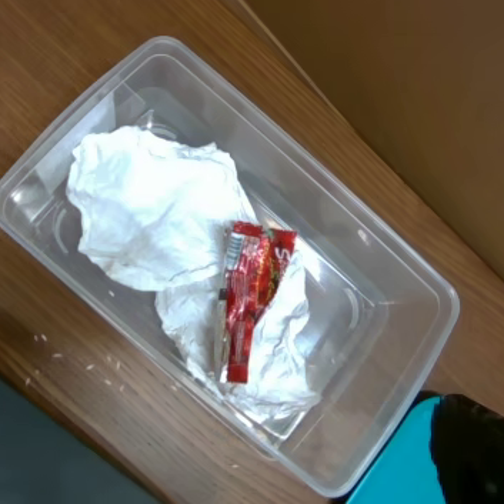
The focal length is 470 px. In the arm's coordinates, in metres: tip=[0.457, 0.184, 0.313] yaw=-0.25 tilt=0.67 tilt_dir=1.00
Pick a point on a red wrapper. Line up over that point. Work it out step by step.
Red wrapper: pixel (247, 296)
Going straight down, the gripper lands at: (119, 347)
Offset right in the image ≈ 0.101 m
Offset up in the image ≈ 0.044 m
Image right, in the arm's axes = (cos(yaw), sin(yaw)) = (cos(-0.25), sin(-0.25)) = (0.969, -0.247)
Image up, in the arm's axes = (-sin(yaw), cos(yaw)) = (0.247, 0.969)
Move = offset right × image right + offset up × image up = 0.101 × (0.969, -0.247) + 0.044 × (0.247, 0.969) = (0.109, 0.018) m
New position = tip + move = (0.457, 0.184) + (0.109, 0.018) = (0.566, 0.202) m
Distance to move = √(0.109² + 0.018²) = 0.110 m
Already lined up (within 0.02 m)? 0.110 ≥ 0.02, so no
